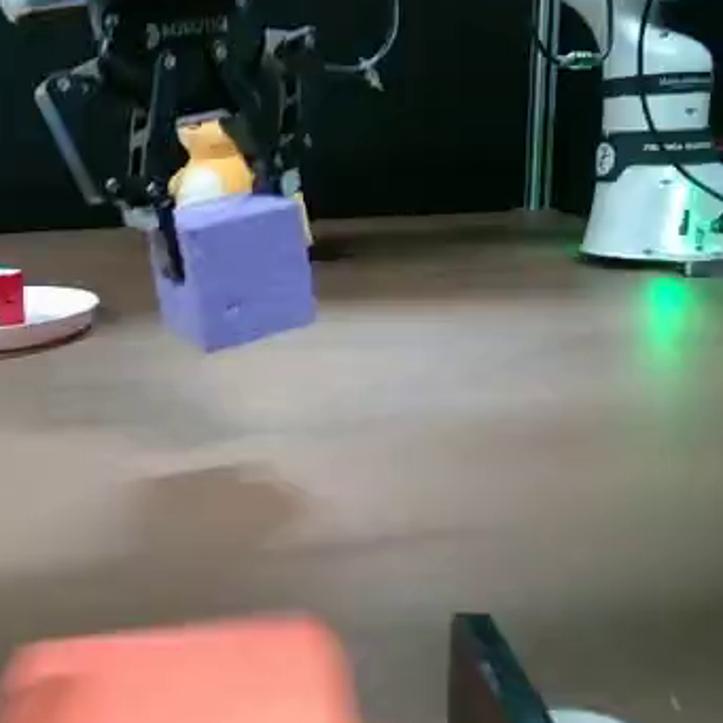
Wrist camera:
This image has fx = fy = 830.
Hey, how wide's the purple foam cube block? Measure in m.
Answer:
Approximately 0.068 meters.
